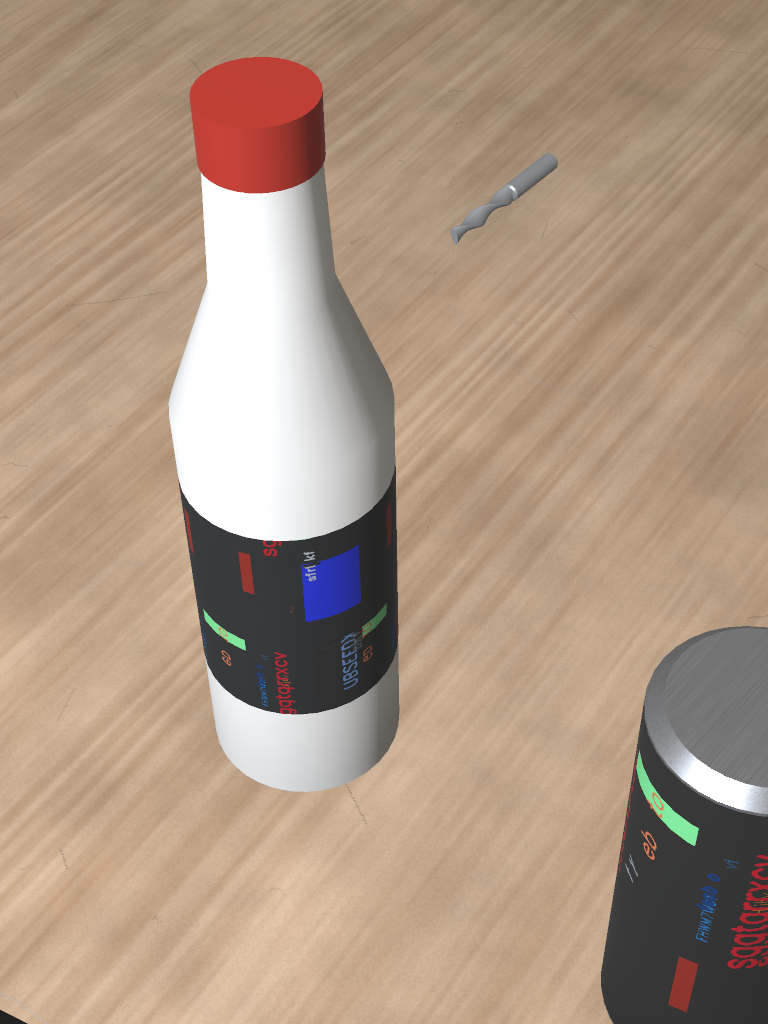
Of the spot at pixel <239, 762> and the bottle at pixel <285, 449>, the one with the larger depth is the spot at pixel <239, 762>.
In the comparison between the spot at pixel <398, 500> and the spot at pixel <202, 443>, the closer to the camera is the spot at pixel <202, 443>.
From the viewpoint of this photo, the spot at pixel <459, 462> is 615 mm away.
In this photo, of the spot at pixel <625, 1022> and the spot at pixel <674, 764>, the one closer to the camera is the spot at pixel <674, 764>.
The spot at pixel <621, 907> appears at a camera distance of 419 mm.
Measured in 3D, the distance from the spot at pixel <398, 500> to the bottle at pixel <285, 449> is 194 mm.
